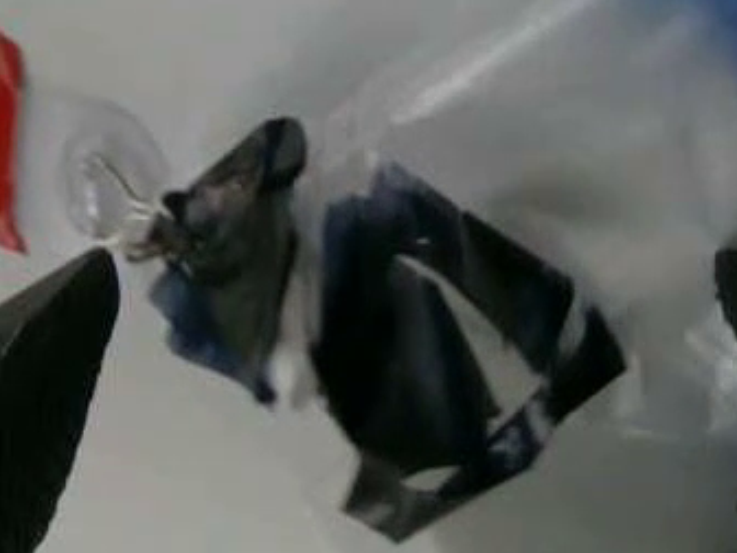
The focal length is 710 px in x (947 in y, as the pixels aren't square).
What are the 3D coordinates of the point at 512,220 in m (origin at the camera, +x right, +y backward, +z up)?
(0.030, -0.153, 0.009)

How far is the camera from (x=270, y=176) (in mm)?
158

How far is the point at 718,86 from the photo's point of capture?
0.451ft

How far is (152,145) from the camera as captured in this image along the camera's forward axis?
198mm

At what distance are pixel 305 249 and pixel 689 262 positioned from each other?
0.078 meters

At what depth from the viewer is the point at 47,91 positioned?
204mm

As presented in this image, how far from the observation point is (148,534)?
270mm

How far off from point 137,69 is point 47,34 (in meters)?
0.030

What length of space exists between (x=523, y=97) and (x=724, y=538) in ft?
0.306

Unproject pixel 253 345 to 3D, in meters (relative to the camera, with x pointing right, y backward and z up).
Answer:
(-0.027, -0.165, -0.012)

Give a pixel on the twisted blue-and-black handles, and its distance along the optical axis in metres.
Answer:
[369,321], 0.151 metres

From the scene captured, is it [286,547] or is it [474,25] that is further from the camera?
[286,547]

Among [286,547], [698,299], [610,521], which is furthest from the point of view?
[286,547]

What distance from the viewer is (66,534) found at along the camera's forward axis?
0.289m

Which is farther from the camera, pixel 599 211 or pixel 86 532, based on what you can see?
pixel 86 532

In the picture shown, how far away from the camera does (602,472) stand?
0.180 metres

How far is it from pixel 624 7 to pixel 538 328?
50mm

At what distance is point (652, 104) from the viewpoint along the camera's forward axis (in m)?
0.141
